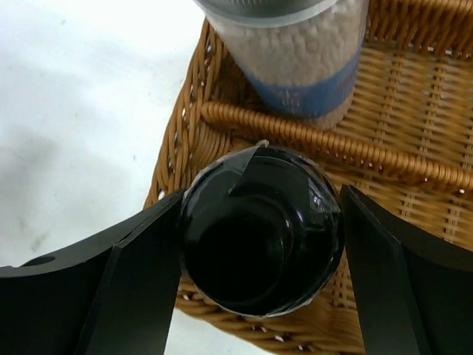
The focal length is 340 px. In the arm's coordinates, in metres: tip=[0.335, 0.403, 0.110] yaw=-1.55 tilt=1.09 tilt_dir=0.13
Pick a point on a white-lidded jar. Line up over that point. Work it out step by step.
White-lidded jar: at (284, 3)
Going straight down, the gripper lands at: (265, 195)
Offset right in the picture ≈ 0.023 m
Offset up in the picture ≈ 0.044 m
Picture right, in the arm's axes = (cos(yaw), sin(yaw)) = (cos(-1.55), sin(-1.55)) = (0.021, -1.000)
Picture up, in the arm's axes = (-sin(yaw), cos(yaw)) = (1.000, 0.021)
Move = offset right × picture right + offset up × picture up = 0.023 × (0.021, -1.000) + 0.044 × (1.000, 0.021) = (0.044, -0.022) m
Target = tip + move = (0.335, 0.403) + (0.044, -0.022) = (0.379, 0.381) m
Length of the move = √(0.044² + (-0.022)²) = 0.049 m
Lined up to begin with (within 0.02 m)? 0.049 ≥ 0.02, so no
